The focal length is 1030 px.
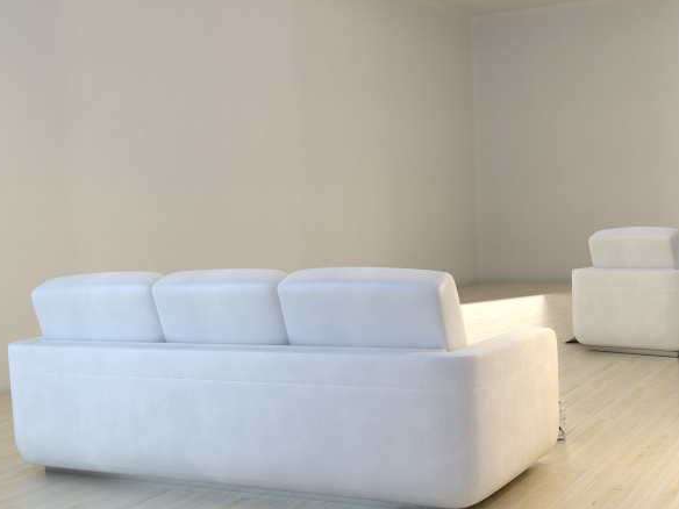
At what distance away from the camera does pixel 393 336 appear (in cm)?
358

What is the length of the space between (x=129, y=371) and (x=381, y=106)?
8.06m

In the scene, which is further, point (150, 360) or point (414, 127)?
point (414, 127)

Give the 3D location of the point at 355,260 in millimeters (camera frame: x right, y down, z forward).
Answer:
(166, 72, 11007)

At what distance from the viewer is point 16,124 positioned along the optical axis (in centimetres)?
676

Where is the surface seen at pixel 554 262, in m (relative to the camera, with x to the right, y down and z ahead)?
(2.85, 0.11, 13.83)

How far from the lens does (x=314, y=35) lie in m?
10.3

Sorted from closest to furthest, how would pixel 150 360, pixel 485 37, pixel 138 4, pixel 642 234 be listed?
pixel 150 360 < pixel 642 234 < pixel 138 4 < pixel 485 37

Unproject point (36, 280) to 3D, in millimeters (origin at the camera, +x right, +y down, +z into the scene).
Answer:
(-2032, 175, 6859)

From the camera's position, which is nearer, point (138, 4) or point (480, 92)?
point (138, 4)

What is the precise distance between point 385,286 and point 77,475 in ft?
5.55

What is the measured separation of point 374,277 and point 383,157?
26.8ft

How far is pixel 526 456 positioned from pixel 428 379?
2.05ft

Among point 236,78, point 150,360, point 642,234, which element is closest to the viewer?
point 150,360

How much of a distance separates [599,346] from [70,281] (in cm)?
424

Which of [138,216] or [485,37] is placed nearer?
[138,216]

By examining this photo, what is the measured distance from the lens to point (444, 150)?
1327 centimetres

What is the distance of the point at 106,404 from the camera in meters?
4.06

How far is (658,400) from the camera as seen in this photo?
17.7ft

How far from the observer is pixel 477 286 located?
44.8 feet

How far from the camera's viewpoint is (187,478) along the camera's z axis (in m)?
3.93

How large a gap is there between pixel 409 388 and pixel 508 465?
487 mm

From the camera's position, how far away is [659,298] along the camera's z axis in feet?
22.2
